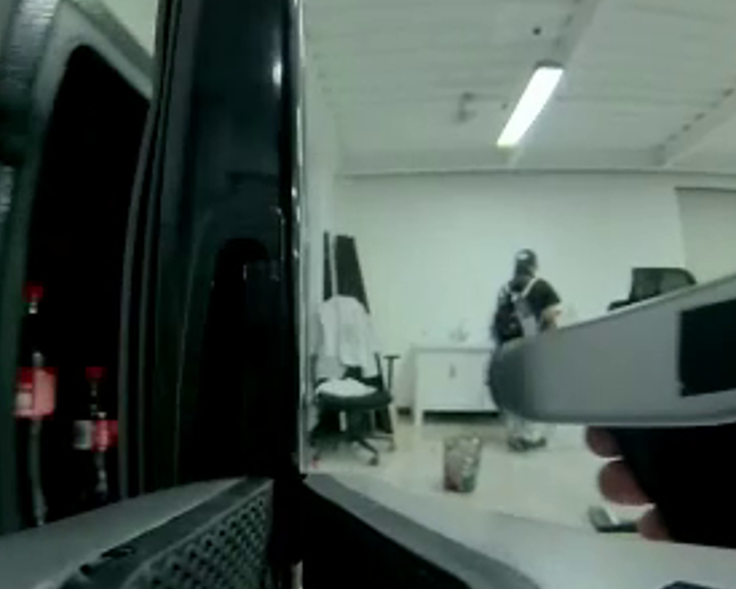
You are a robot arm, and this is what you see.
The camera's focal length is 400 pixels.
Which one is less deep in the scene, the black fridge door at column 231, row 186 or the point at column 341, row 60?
The black fridge door at column 231, row 186.
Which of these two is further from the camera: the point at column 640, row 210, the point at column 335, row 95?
The point at column 640, row 210.
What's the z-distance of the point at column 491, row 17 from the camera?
Roughly 2.6 metres.
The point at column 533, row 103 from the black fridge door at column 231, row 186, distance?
Roughly 4.3 metres.
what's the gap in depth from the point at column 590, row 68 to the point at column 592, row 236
Roughly 1.5 metres.
